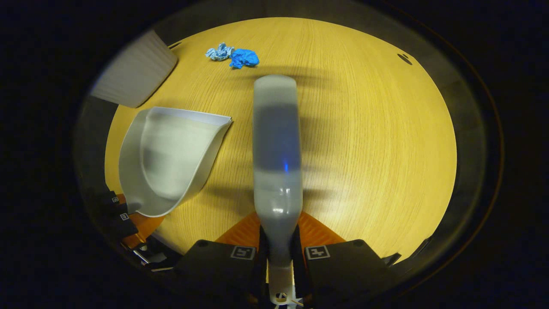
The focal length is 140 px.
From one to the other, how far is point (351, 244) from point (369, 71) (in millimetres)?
259

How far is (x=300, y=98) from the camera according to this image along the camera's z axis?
14.8cm

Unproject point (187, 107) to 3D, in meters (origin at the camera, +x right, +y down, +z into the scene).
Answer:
(-0.132, -0.086, 0.163)

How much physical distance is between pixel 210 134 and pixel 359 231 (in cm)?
24.3

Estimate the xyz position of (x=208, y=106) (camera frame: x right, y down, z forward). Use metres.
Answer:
(-0.091, -0.079, 0.159)

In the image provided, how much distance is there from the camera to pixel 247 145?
0.498ft

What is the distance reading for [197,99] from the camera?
16.1 centimetres

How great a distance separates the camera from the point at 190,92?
16.3cm

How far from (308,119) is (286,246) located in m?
0.145

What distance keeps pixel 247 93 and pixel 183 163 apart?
13.7cm

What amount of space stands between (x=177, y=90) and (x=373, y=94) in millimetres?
313

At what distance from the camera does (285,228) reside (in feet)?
0.299

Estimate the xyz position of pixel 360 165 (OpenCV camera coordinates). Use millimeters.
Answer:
(98, 9, 135)

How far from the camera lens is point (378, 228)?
127mm

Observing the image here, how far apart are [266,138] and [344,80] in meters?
0.152

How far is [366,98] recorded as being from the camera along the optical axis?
0.452 feet

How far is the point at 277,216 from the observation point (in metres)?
0.090

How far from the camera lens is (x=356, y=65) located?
14.0cm
